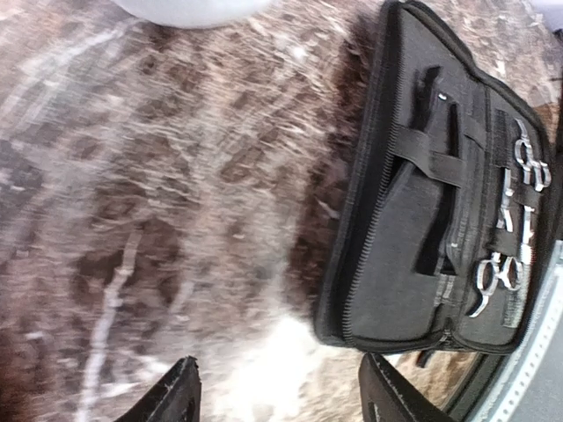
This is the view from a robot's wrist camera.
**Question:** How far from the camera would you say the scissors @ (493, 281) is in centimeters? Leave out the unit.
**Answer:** 17.6

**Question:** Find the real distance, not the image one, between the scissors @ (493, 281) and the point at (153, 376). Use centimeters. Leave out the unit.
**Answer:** 23.0

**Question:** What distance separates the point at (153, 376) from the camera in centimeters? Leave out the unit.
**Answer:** 13.5

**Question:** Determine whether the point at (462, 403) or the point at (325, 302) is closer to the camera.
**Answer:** point at (325, 302)

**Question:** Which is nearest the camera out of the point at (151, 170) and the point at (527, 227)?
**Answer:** point at (151, 170)

